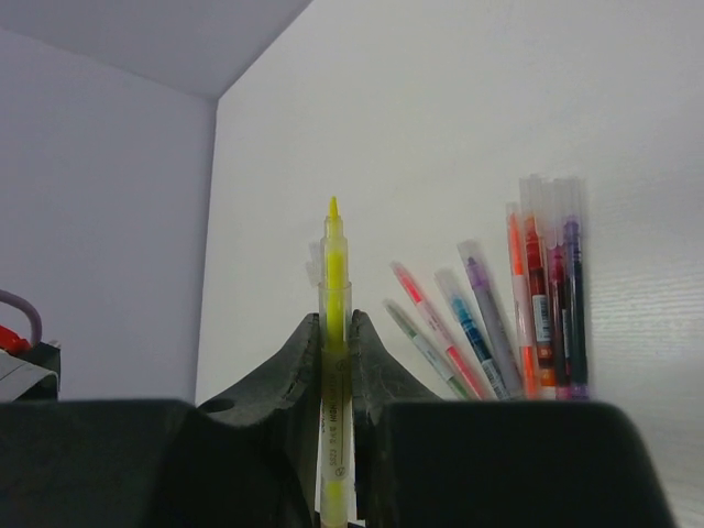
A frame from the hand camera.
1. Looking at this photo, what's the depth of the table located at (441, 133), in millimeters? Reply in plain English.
Approximately 376 millimetres.
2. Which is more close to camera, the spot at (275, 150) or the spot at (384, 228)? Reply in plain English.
Pretty sure it's the spot at (384, 228).
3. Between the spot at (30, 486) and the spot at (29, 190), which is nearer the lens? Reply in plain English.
The spot at (30, 486) is nearer the lens.
